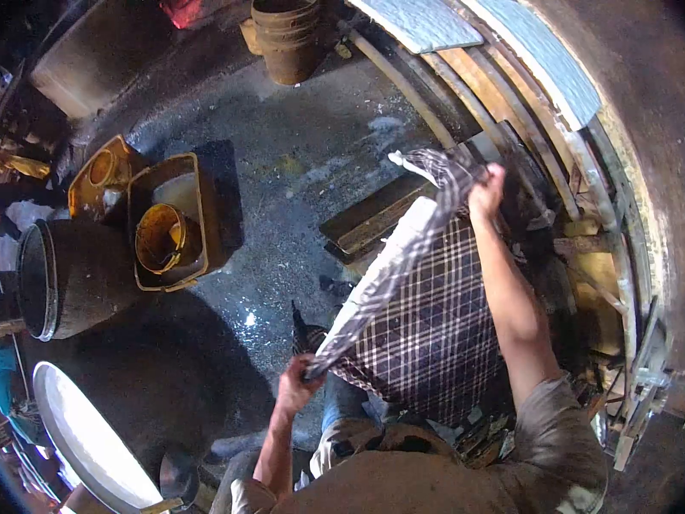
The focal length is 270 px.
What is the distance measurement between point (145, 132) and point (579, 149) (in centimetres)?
207.7

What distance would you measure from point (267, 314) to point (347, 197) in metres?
0.695

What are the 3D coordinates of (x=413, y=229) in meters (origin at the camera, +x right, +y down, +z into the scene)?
(0.170, -0.067, 0.621)

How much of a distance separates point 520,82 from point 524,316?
1350 millimetres

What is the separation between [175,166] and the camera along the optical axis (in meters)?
1.108

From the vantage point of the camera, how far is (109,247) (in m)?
1.007

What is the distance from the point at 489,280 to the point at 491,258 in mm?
37

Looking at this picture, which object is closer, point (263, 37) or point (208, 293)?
point (263, 37)

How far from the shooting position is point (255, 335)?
122.7 centimetres

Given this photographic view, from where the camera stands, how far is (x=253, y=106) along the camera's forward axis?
1.234 meters

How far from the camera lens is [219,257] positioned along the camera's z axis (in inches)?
48.33

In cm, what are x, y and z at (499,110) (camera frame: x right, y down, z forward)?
(87.9, -83.4, 112.6)

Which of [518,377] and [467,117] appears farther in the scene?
[467,117]

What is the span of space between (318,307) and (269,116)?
1044 millimetres

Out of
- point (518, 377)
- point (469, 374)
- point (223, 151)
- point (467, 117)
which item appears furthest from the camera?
point (467, 117)

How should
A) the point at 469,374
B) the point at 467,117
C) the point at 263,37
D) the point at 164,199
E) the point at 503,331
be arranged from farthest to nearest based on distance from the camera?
the point at 467,117 > the point at 164,199 > the point at 263,37 > the point at 469,374 > the point at 503,331

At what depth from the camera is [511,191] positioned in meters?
1.037

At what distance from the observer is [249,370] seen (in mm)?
1200

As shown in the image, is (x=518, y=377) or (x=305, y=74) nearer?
(x=518, y=377)

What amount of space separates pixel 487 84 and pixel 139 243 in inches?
72.17

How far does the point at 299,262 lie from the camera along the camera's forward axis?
1.256 meters

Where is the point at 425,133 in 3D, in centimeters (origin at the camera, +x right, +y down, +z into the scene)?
(45.8, -68.5, 130.2)

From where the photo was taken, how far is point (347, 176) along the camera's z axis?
1286 millimetres
